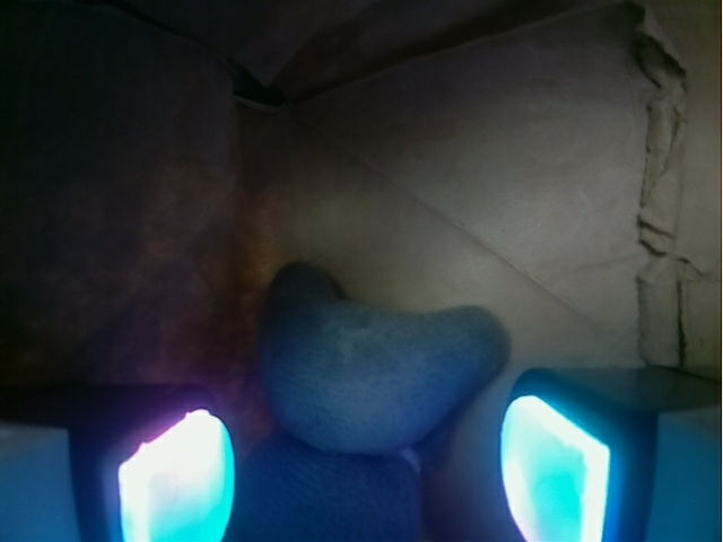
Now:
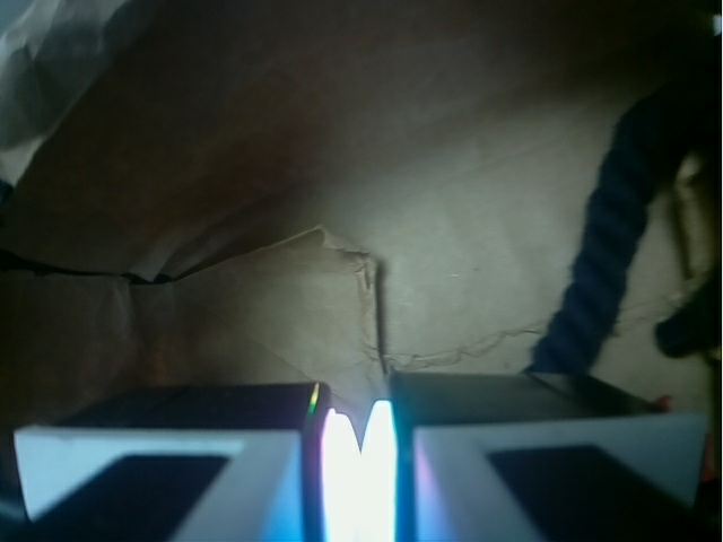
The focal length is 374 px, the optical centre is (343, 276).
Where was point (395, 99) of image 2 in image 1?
out of view
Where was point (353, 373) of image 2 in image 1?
[609, 276]
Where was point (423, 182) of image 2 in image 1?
out of view
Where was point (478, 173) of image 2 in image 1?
out of view
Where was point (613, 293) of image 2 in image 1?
out of view
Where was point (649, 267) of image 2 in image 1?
out of view
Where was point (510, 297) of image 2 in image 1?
out of view
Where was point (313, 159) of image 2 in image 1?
out of view
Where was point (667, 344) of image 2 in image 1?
out of view
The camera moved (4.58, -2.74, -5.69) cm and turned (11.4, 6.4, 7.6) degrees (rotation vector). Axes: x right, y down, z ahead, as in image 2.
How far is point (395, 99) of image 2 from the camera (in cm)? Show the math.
In image 1: out of view, so can't triangulate
Estimated depth ≈ 12.2 cm
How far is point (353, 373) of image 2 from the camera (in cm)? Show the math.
In image 1: (609, 276)
Lens distortion: too large to triangulate
Estimated depth ≈ 14.0 cm
